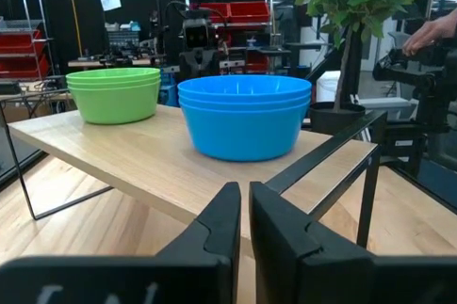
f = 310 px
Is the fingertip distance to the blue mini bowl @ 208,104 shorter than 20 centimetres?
yes

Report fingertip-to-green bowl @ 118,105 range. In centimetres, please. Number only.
29.3

